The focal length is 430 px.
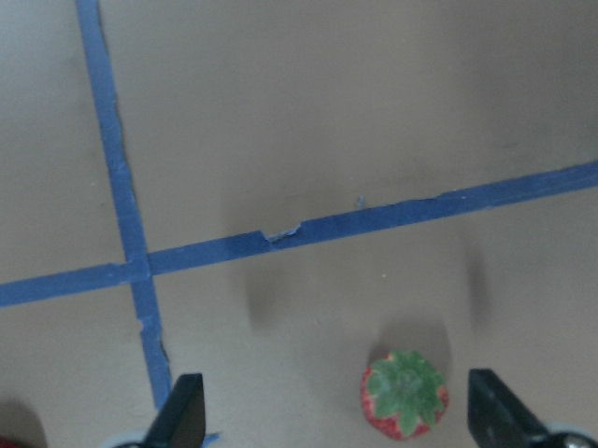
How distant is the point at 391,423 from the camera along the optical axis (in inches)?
6.11

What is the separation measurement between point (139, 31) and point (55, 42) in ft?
0.12

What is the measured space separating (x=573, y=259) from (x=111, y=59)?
0.21 meters

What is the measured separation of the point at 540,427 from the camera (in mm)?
111

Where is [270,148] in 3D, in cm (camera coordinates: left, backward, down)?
(1.2, -18.1, -3.2)

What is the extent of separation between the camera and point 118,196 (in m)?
0.18

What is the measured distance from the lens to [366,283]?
18.0 cm

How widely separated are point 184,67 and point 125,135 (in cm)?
3.8

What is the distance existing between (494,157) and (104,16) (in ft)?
0.57

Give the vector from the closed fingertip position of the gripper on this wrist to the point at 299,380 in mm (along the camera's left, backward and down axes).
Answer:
(13, -22, 7)

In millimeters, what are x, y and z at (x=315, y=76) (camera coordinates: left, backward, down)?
(-6, -179, -62)

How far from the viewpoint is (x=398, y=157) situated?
0.586ft

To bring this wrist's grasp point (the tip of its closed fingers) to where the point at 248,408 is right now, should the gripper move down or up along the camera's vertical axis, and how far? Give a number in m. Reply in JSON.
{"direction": "down", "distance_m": 0.019}

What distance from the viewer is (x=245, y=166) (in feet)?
0.59

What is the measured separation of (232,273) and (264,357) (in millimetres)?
38

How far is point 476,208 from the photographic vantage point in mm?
178

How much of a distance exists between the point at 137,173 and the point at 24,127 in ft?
0.17

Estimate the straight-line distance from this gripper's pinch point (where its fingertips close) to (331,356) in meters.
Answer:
0.02

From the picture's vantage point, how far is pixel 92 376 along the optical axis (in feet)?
0.61

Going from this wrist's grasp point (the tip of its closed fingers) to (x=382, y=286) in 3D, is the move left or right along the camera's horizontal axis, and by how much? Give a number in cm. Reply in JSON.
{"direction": "right", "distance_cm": 2.2}

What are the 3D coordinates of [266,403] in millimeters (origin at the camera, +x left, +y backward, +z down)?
(14, -183, 75)

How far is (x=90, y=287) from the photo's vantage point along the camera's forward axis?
184 mm
